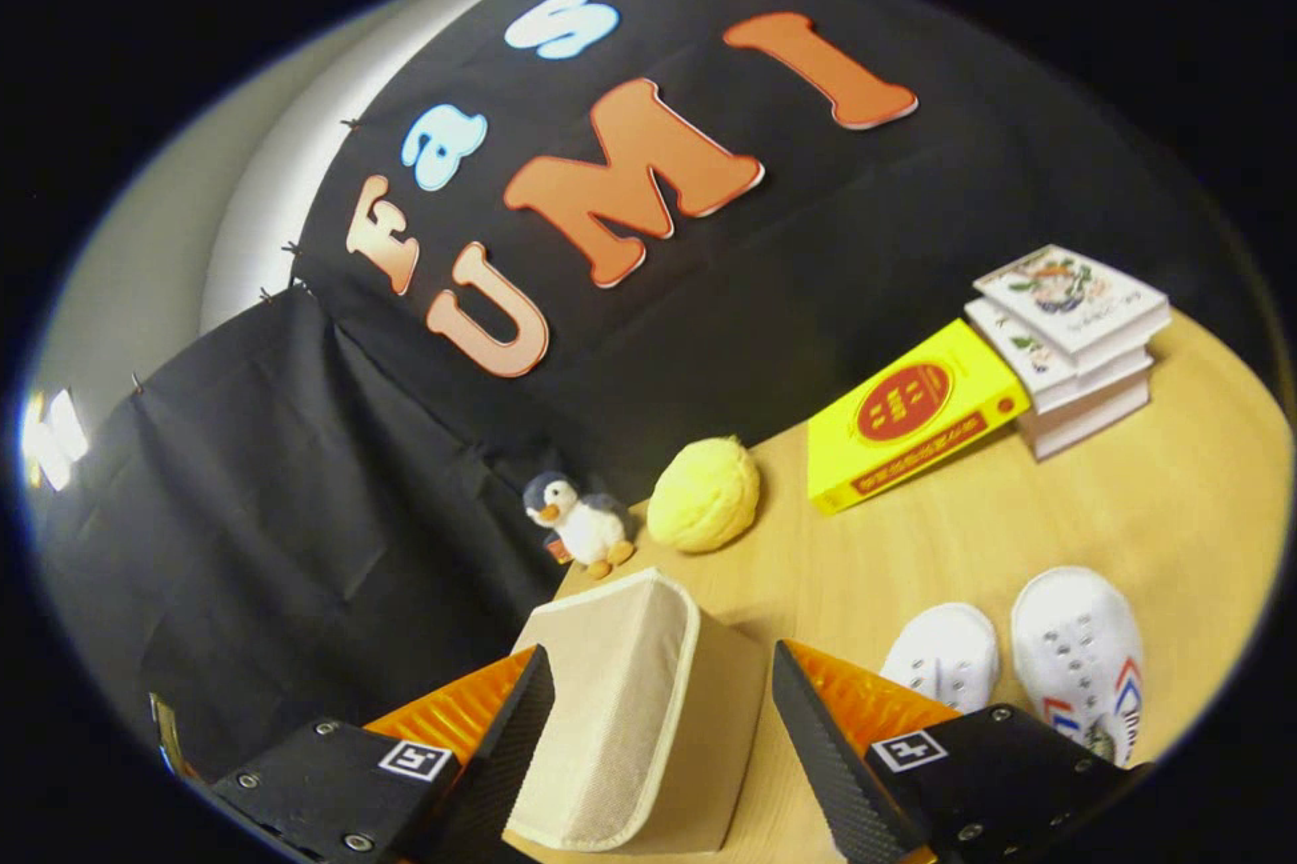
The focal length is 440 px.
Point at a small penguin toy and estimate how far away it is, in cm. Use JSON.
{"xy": [587, 520], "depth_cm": 75.5}
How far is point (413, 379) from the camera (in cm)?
108.1
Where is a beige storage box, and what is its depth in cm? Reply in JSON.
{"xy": [635, 778], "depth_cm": 20.6}
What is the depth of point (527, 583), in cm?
116.7
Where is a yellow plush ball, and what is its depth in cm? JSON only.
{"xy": [700, 514], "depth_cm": 54.9}
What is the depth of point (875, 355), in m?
0.638
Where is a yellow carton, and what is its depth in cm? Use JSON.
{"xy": [943, 398], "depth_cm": 37.8}
